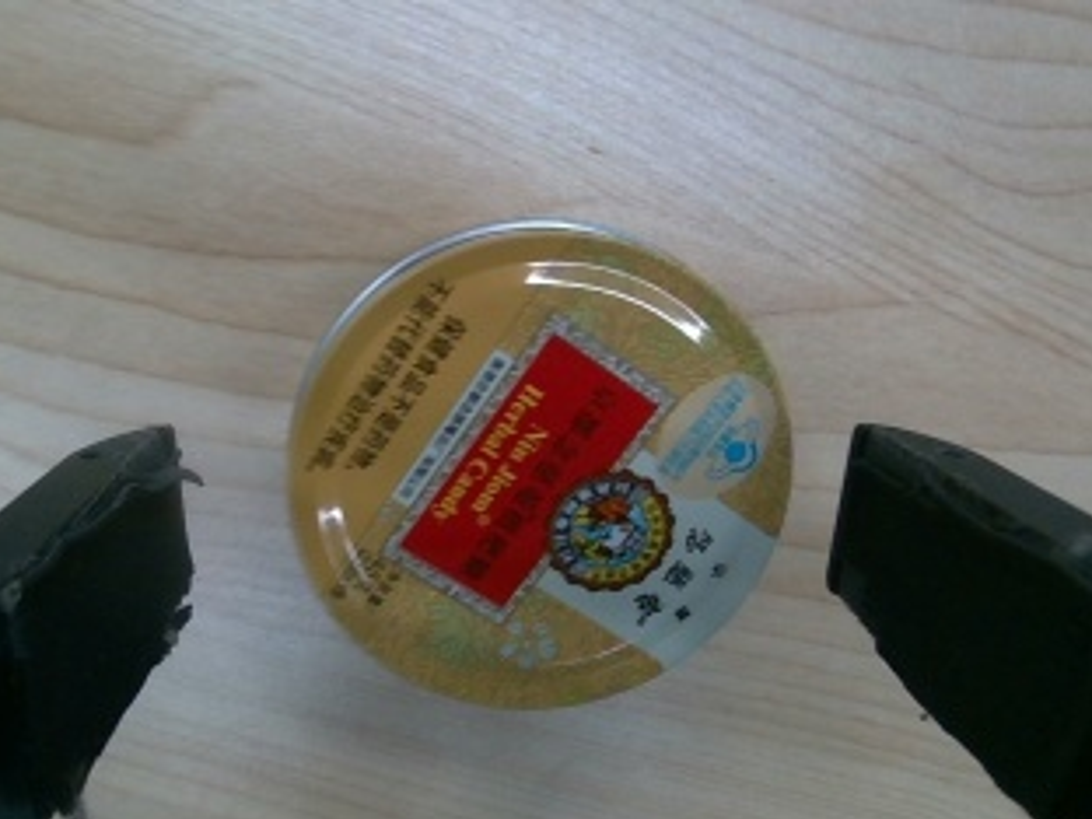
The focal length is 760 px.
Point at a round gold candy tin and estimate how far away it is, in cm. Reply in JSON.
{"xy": [544, 442], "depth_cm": 10.2}
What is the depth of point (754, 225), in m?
0.120
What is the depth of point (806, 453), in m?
0.131
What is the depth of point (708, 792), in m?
0.149
